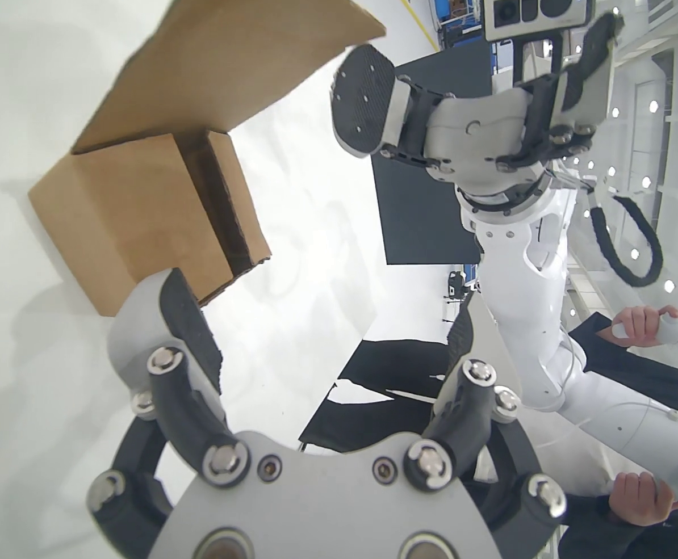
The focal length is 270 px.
As for the spot at pixel [427, 377] and the spot at pixel [107, 467], the farther away is the spot at pixel [427, 377].
Between the spot at pixel [128, 405] and the spot at pixel [157, 244], the nearer to the camera turns out to be the spot at pixel [157, 244].
A straight line from the spot at pixel [107, 467] to the spot at pixel [164, 511] would be 153 millimeters long.
